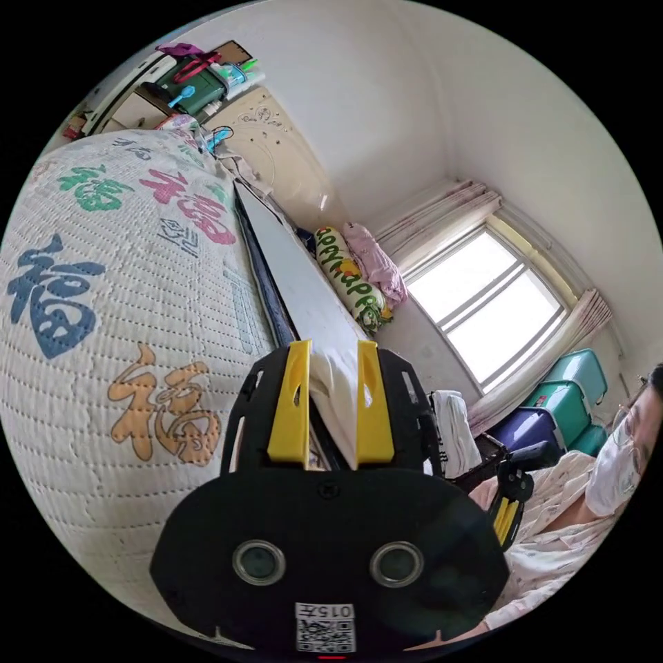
The distance from the camera to the spot at pixel <387, 207> minus the distance to the spot at pixel <199, 462> comes out to 97.5 in.
The camera sees the spot at pixel <364, 416> at a depth of 3.0 in.
From the lens, the spot at pixel <445, 348> is about 77.9 in away.
The spot at pixel <301, 456> and the spot at pixel <220, 401> differ in depth, and the closer of them is the spot at pixel <301, 456>.
